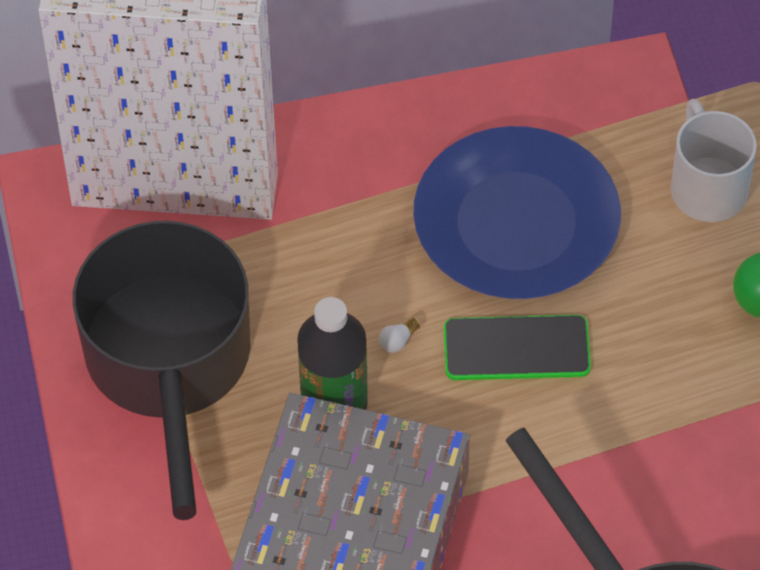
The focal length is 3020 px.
Q1. Farther one, the surface at (48, 142) or the surface at (367, 385)? Format: JSON
A1. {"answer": "surface at (48, 142)"}

Q2. Let me know the depth of the phone at (516, 347). In feet, please. Format: JSON
A2. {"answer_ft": 9.7}

Q3. Give the depth of the pot at (165, 329) relative to the camera. In feet, please. Format: JSON
A3. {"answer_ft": 9.8}

Q4. what's the real distance the bottle at (333, 355) to the plate at (517, 212)
In feet, please. Format: JSON
A4. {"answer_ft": 1.1}

Q5. depth of the surface at (552, 217)
In feet, please. Format: JSON
A5. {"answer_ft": 10.0}

Q6. Guess how far the plate at (517, 212) is from the lens. In feet, please. Format: JSON
A6. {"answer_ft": 10.0}

Q7. Compute the depth of the bottle at (333, 355) in camera coordinates. In feet, please. Format: JSON
A7. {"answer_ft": 9.3}

Q8. how about the surface at (370, 466), is it farther than 20 ft from the camera
Format: JSON
A8. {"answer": false}

